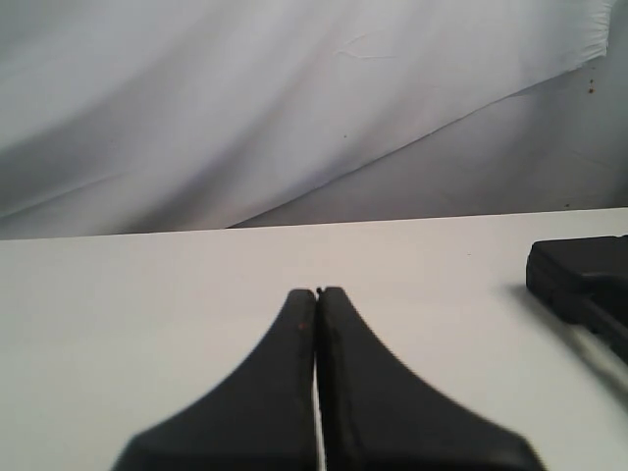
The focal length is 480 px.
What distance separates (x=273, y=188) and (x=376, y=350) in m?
0.939

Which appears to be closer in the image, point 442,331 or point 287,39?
point 442,331

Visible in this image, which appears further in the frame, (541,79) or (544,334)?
(541,79)

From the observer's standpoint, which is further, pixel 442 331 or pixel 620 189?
pixel 620 189

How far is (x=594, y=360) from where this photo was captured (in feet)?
1.450

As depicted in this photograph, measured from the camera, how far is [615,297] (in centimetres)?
45.3

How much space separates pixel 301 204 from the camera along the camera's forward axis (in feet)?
3.457

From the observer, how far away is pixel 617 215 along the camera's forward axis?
0.786 meters

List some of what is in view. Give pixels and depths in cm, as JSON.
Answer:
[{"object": "case", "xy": [579, 276], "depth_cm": 46.6}]

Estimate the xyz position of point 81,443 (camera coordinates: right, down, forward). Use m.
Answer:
(-0.171, 0.170, 0.362)

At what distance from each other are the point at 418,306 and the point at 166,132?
1.987ft

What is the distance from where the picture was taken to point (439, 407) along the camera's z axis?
0.218 ft

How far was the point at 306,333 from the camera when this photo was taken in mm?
92

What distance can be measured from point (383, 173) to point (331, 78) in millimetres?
245

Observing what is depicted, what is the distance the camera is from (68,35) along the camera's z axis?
817 millimetres

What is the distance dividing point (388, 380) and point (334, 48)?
895 millimetres

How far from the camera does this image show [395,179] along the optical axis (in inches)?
42.29

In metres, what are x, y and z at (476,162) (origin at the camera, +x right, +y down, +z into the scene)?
(0.370, -0.116, 1.094)
